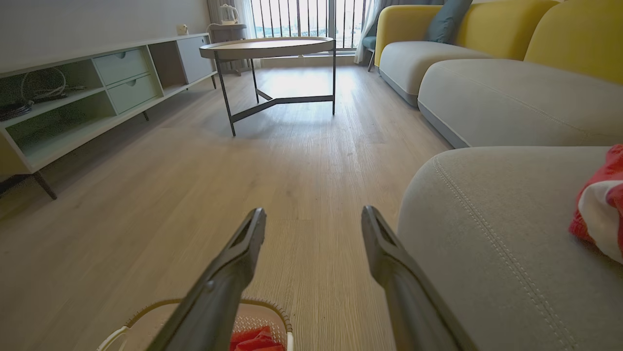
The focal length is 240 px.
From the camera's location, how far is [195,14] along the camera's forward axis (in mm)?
2680

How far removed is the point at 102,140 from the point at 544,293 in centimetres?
206.9

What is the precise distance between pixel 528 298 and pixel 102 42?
2.297m

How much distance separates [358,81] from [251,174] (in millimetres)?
1844

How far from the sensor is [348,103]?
6.045 ft

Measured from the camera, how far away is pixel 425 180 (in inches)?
17.41

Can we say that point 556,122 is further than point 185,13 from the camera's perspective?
No

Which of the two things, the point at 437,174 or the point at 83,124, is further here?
the point at 83,124

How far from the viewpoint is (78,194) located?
1.028 meters

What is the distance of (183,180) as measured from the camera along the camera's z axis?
3.500 feet

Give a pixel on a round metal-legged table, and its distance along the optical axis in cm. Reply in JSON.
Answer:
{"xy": [268, 48], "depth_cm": 116.0}

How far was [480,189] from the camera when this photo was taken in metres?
0.337

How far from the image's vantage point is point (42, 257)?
0.736 m

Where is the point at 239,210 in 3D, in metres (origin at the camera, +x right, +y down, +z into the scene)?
(-0.254, 0.129, 0.873)

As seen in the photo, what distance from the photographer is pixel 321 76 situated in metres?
2.722

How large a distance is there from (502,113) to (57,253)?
1521 mm

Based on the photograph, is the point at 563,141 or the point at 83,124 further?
the point at 83,124

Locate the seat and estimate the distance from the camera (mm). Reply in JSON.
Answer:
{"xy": [486, 234], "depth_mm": 285}

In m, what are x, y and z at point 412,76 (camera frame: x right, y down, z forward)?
(0.692, -0.665, 1.609)
